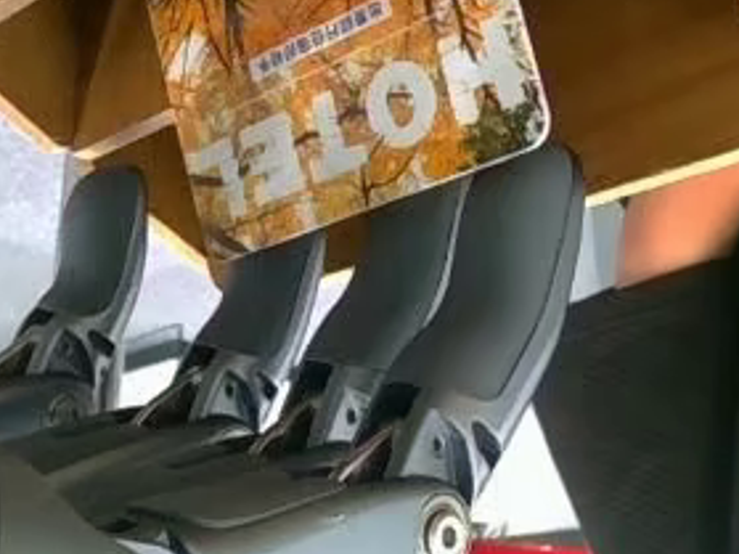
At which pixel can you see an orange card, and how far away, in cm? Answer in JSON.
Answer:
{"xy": [340, 33], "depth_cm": 13.0}

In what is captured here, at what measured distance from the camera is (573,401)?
2.412ft

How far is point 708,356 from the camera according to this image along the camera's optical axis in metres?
0.695

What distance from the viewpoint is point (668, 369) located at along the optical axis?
70.0 cm

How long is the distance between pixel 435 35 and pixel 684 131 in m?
0.032

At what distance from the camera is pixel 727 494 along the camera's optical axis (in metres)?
0.685

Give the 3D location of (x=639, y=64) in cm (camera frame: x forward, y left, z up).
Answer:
(13.8, -3.3, 2.6)

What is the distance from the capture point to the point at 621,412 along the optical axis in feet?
2.335

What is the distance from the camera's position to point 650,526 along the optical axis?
698 mm

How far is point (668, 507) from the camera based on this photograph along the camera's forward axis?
2.277 feet

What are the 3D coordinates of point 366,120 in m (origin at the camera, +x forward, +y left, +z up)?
(0.129, 0.000, 0.018)

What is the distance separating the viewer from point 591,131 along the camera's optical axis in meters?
0.140
